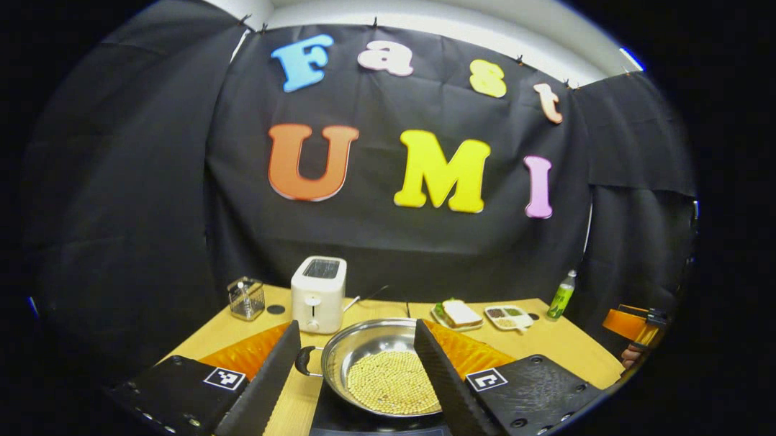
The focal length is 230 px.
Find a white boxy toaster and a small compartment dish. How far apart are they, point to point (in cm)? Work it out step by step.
White boxy toaster: at (318, 293), depth ≈ 47.0 cm
Small compartment dish: at (509, 316), depth ≈ 56.4 cm
Offset across the image ≈ 57.6 cm
Depth offset = 56.4 − 47.0 = 9.4 cm
Distance = √(offset across the image² + depth offset²) = √(57.6² + 9.4²) = 58.4 cm
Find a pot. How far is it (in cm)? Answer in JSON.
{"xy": [377, 366], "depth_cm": 32.5}
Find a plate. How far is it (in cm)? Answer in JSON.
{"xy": [466, 328], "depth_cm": 52.8}
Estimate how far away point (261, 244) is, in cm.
75.7
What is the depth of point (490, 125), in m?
0.722
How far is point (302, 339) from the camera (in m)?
0.464
